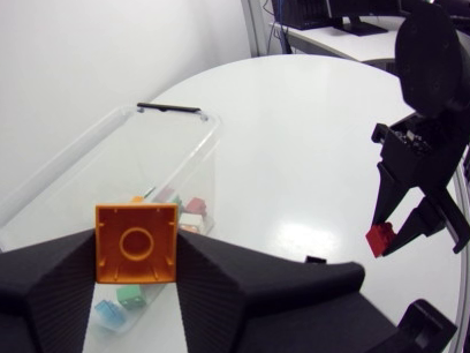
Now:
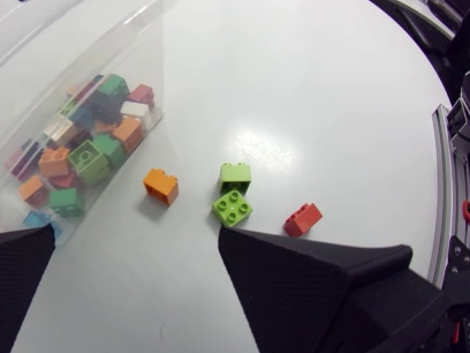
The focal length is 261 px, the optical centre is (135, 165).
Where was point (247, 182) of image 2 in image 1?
hidden
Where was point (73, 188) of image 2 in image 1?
[137, 284]
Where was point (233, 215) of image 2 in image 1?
hidden
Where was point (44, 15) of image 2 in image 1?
[112, 135]
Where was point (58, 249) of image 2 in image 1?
[120, 335]
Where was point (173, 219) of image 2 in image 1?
hidden
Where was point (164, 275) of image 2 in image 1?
out of view
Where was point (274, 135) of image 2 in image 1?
[309, 231]
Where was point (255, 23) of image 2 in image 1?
[289, 127]
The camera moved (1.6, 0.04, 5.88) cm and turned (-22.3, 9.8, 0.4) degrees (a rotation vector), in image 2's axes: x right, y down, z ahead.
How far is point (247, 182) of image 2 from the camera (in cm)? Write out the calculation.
Match in image 1: hidden, so can't triangulate
Depth ≈ 25.9 cm
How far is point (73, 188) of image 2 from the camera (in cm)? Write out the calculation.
Match in image 1: (137, 284)
Lens distortion: too large to triangulate
Depth ≈ 24.9 cm
